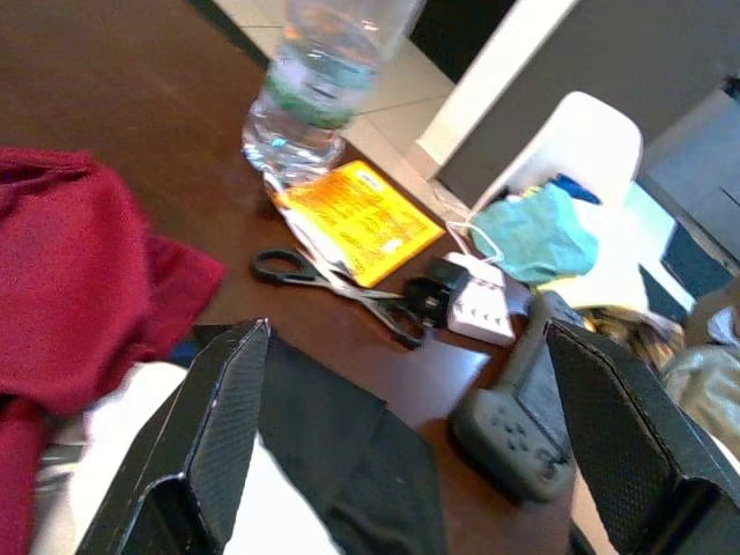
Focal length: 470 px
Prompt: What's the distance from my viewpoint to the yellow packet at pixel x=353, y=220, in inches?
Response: 16.5 in

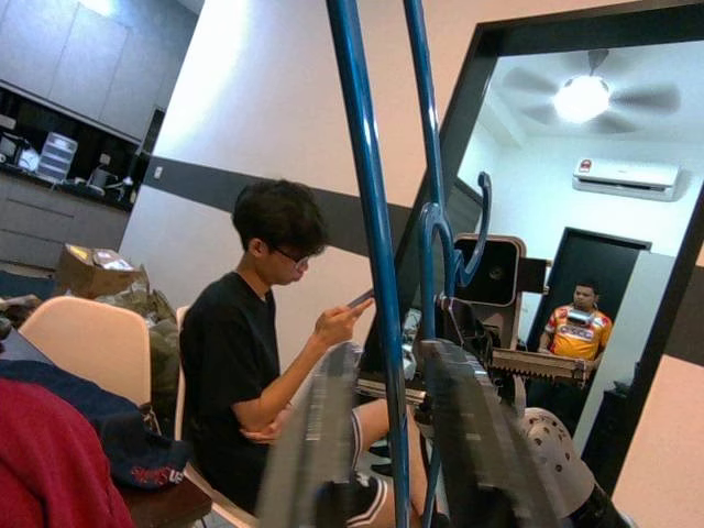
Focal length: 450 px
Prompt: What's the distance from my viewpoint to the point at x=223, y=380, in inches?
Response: 40.0 in

